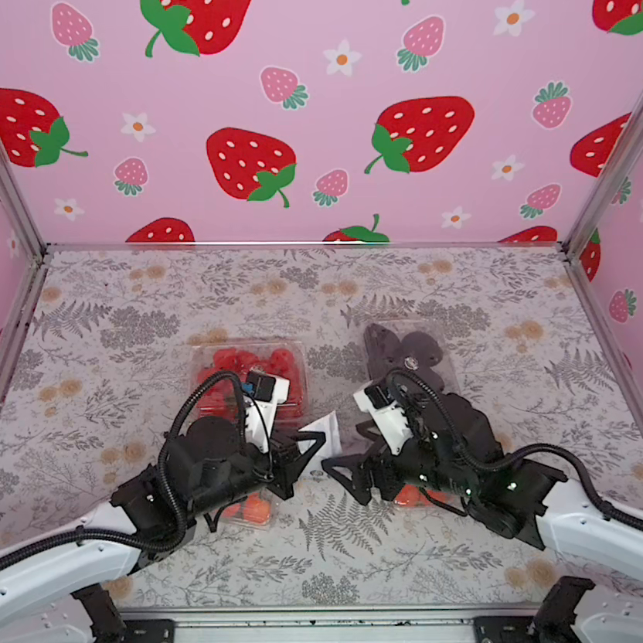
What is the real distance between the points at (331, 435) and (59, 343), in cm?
59.1
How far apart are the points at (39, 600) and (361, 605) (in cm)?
47.7
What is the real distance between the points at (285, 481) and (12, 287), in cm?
83.3
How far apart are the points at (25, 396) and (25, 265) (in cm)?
37.4
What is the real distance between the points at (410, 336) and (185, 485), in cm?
57.8
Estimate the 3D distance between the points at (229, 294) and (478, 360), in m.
0.50
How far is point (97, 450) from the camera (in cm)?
94.3
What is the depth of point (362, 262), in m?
1.22
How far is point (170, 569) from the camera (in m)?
0.82
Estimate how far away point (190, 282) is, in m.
1.18
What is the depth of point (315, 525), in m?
0.86
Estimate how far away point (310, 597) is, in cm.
80.0
